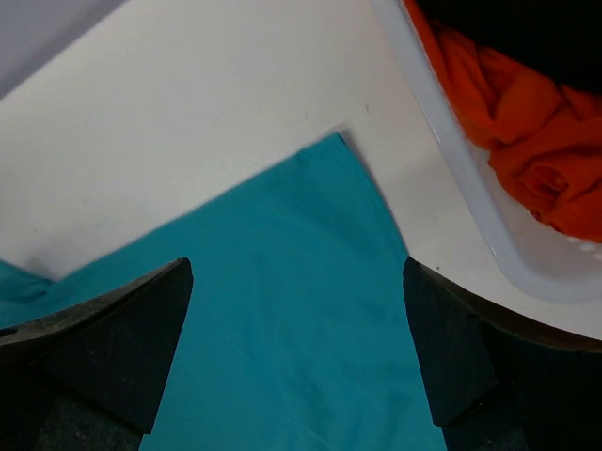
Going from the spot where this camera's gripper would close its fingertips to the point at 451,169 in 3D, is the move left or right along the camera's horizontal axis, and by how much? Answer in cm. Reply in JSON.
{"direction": "right", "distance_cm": 8.5}

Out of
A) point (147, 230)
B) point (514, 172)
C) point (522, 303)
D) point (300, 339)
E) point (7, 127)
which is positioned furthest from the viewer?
point (7, 127)

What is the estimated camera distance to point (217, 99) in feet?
1.128

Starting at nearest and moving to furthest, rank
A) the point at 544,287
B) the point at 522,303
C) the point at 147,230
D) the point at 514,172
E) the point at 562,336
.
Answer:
the point at 562,336 < the point at 544,287 < the point at 514,172 < the point at 522,303 < the point at 147,230

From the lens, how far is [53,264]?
419mm

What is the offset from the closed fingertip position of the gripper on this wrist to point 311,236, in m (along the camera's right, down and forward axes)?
(0.008, -0.007, 0.190)

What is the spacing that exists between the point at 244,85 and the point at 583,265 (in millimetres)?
292

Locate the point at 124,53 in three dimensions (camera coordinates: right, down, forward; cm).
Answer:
(-18.2, -16.8, 36.1)

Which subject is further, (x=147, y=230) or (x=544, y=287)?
(x=147, y=230)

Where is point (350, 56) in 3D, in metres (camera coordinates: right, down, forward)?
(0.035, -0.141, 0.310)

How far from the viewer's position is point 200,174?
1.175 feet

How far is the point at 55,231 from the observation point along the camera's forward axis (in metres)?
0.412

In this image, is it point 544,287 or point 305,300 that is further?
point 305,300

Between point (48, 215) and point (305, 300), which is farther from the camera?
point (48, 215)

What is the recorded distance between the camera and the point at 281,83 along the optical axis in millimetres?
327

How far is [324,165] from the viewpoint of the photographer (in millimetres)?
327

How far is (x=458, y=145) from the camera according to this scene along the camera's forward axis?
206 millimetres

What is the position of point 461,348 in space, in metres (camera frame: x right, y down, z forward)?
(0.038, 0.031, 0.092)

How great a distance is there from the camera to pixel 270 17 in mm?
322

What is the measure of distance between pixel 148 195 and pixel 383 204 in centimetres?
23.5

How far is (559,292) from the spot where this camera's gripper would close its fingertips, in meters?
0.153

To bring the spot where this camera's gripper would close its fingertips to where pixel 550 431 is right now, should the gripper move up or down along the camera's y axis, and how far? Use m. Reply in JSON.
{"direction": "down", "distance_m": 0.017}

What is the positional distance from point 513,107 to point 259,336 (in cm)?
29.0

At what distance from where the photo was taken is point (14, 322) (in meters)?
0.438

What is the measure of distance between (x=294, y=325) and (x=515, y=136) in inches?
9.62

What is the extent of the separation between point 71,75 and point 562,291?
0.466 metres

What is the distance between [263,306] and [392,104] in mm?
220
